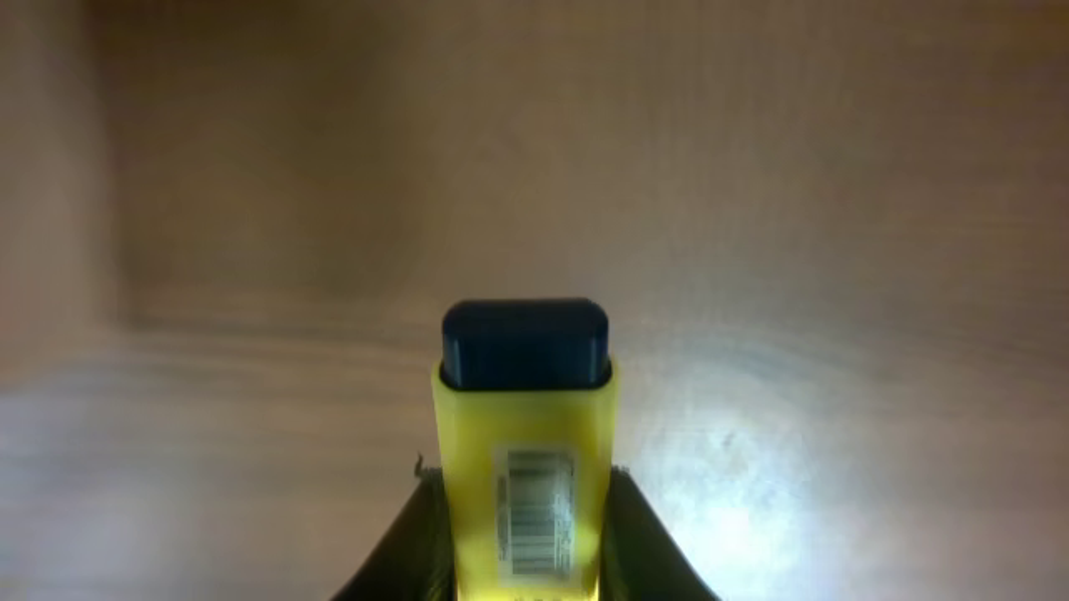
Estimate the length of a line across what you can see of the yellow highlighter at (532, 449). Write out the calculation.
Real size ≈ 2.4 cm
Endpoints: (441, 449), (610, 449)
Apparent size = 610 - 441 = 169 px
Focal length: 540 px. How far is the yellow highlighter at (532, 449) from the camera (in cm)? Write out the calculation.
Depth = focal length × real size / apparent size = 540 × 2.4 / 169 = 7.7 cm
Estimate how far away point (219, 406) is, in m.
0.228
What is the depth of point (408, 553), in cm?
6.4
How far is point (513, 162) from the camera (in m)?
0.206
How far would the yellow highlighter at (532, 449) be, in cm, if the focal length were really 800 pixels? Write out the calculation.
Depth = focal length × real size / apparent size = 800 × 2.4 / 169 = 11.4 cm
